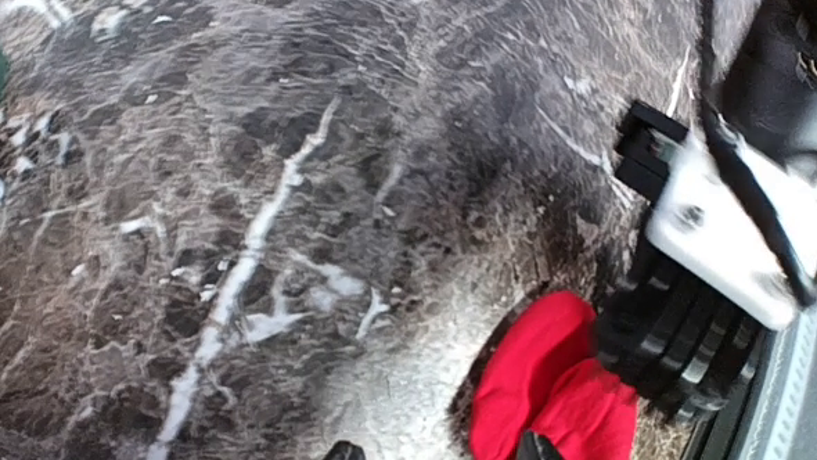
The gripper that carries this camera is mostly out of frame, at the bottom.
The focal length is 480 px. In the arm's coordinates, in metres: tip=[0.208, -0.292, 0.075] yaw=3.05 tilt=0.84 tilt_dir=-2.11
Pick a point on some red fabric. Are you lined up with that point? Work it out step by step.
Red fabric: pixel (546, 385)
Spot straight below the gripper: (355, 420)
Offset right in the image ≈ 0.070 m
Offset up in the image ≈ 0.009 m
Image right, in the arm's axes = (cos(yaw), sin(yaw)) = (cos(3.05), sin(3.05)) = (-0.996, 0.091)
Image up, in the arm's axes = (-sin(yaw), cos(yaw)) = (-0.091, -0.996)
Move = offset right × image right + offset up × image up = 0.070 × (-0.996, 0.091) + 0.009 × (-0.091, -0.996) = (-0.071, -0.003) m
Goal = tip + move = (0.208, -0.292) + (-0.071, -0.003) = (0.137, -0.295) m
Distance to move = √((-0.071)² + (-0.003)²) = 0.071 m
Lined up (within 0.02 m)? 0.071 ≥ 0.02, so no
